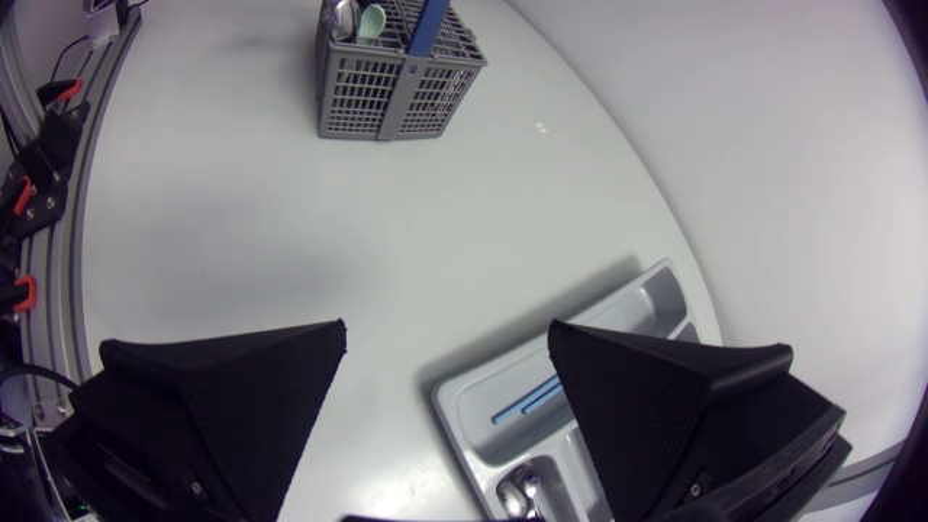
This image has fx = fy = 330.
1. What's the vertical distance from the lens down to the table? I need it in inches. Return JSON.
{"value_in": 10.5}
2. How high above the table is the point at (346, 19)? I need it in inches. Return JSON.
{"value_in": 5.4}
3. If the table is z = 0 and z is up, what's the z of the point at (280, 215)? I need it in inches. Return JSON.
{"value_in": 0.0}
